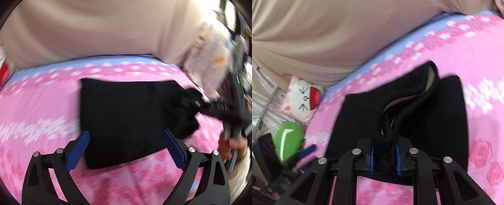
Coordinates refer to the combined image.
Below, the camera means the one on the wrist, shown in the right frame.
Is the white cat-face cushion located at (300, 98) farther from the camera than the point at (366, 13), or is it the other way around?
the white cat-face cushion located at (300, 98)
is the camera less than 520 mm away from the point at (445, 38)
yes
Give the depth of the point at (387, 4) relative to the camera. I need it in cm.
27.1 cm
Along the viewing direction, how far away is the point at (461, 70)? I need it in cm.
17.2 cm
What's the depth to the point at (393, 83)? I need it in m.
0.249 m
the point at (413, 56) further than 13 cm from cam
yes
